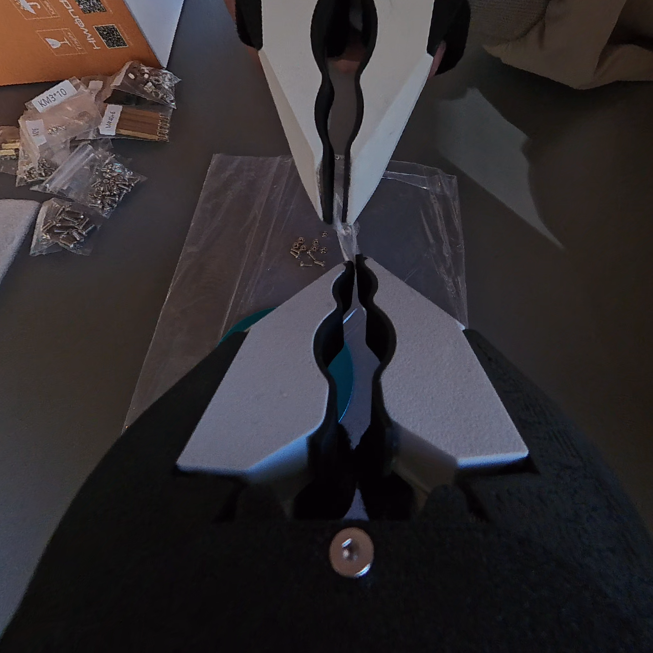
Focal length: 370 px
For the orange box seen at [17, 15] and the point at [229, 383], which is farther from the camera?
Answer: The orange box seen at [17, 15]
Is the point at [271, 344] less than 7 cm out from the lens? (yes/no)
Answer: No
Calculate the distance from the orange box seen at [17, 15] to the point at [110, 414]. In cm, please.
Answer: 28.8 cm
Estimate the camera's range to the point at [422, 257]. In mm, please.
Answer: 215 mm
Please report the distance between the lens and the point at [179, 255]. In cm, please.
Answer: 23.8 cm
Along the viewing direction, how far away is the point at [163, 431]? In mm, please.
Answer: 75 mm
